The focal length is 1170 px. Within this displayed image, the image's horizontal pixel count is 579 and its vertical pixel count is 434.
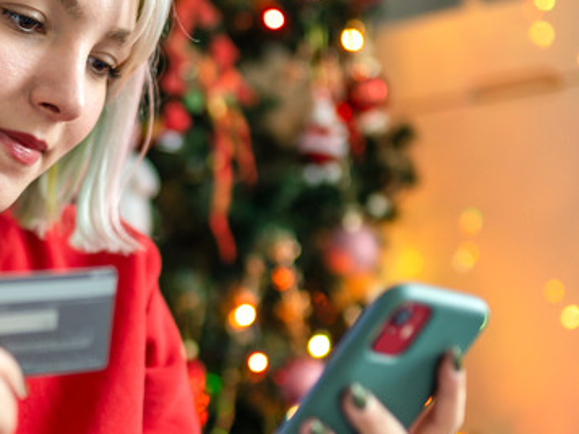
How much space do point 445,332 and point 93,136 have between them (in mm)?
489

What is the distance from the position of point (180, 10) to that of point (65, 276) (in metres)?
1.34

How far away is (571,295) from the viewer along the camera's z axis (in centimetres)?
222

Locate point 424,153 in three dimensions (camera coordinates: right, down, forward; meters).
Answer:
(0.27, -0.13, 2.43)

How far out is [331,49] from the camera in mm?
2220

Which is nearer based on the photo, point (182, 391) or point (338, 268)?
point (182, 391)

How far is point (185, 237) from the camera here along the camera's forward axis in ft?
6.63

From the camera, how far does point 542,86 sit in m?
2.28

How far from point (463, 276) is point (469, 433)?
0.31 m

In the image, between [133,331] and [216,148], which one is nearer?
[133,331]

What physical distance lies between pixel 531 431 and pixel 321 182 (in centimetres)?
63

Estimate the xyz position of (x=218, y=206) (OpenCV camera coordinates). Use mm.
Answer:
(-121, -18, 1979)

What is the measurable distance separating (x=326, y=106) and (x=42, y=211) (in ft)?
3.65

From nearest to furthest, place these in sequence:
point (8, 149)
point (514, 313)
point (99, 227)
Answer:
point (8, 149)
point (99, 227)
point (514, 313)

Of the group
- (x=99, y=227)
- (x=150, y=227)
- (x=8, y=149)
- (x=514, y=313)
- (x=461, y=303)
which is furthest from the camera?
(x=514, y=313)

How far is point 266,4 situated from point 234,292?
0.51 metres

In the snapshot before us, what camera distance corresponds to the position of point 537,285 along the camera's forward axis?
7.43 ft

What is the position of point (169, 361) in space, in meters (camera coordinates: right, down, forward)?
(-0.11, 0.13, 1.08)

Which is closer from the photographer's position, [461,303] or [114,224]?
[461,303]

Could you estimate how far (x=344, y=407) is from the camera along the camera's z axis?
26.5 inches

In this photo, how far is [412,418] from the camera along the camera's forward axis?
2.39 ft

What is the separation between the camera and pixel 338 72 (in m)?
2.25

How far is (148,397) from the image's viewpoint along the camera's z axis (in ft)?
3.39
